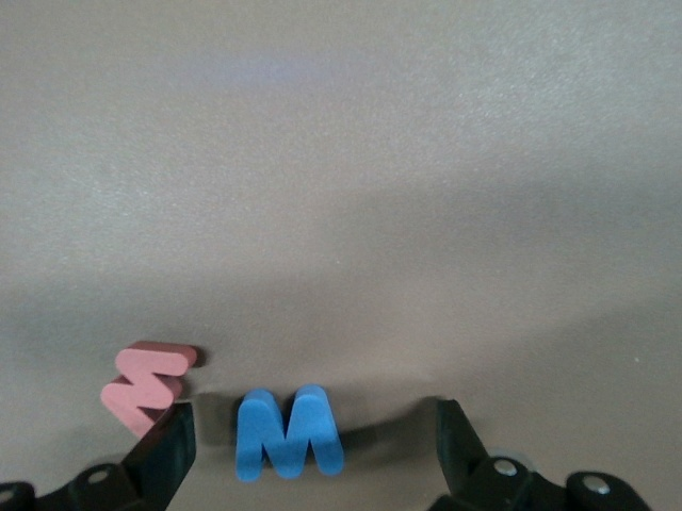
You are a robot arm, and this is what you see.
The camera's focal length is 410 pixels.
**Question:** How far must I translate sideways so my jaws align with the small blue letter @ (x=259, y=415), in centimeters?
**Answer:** 1.9 cm left

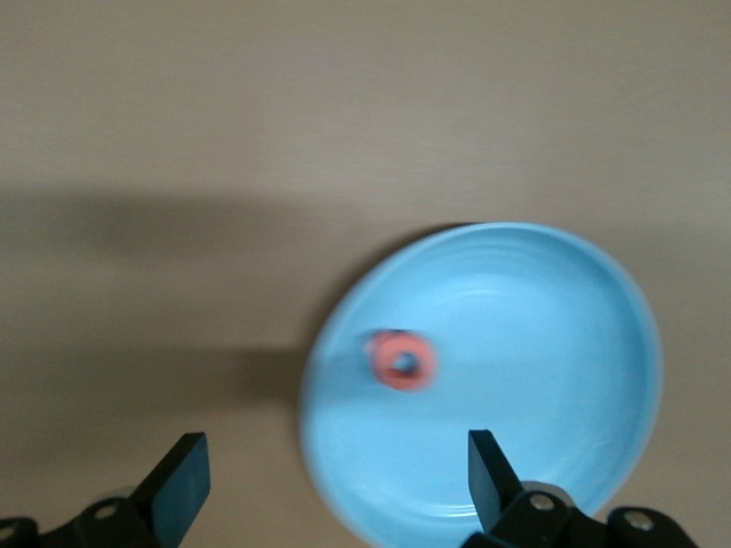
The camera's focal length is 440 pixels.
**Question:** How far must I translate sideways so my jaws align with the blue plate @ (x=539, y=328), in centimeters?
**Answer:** 10.8 cm right

